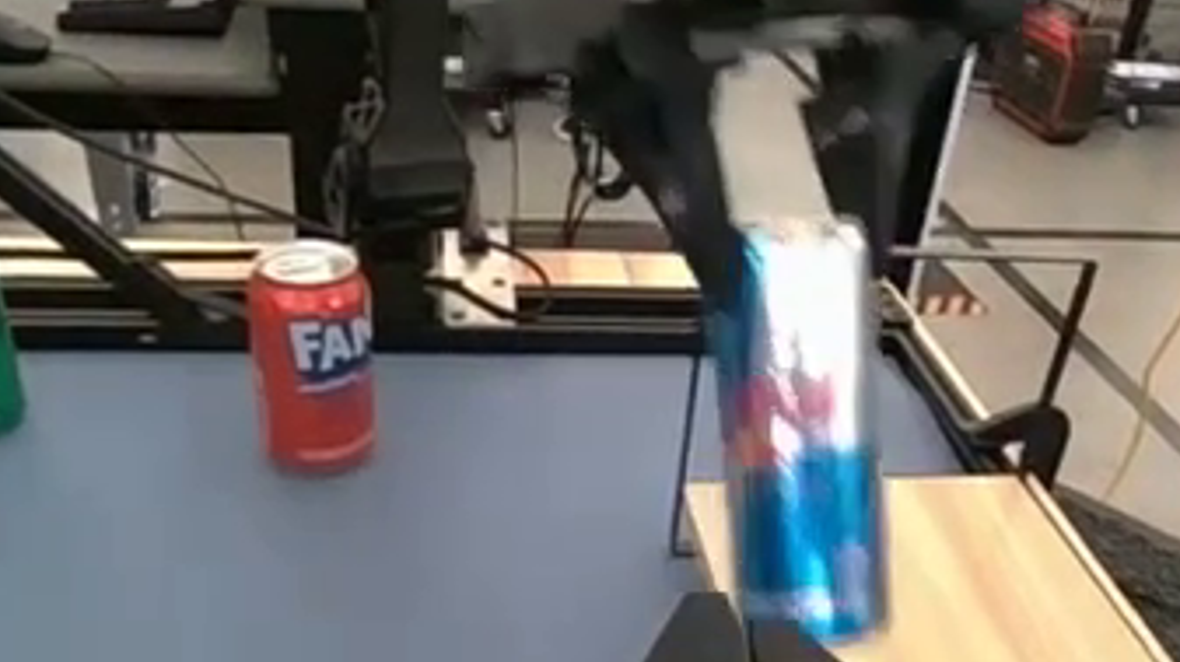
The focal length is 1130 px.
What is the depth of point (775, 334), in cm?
35.1
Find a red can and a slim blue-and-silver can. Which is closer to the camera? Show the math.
Red can: at (306, 285), depth ~ 59.9 cm
Slim blue-and-silver can: at (796, 331), depth ~ 35.0 cm
Depths: 35.0 < 59.9
Closer to the camera: slim blue-and-silver can
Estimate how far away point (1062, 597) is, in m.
0.570
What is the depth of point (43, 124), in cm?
105.4
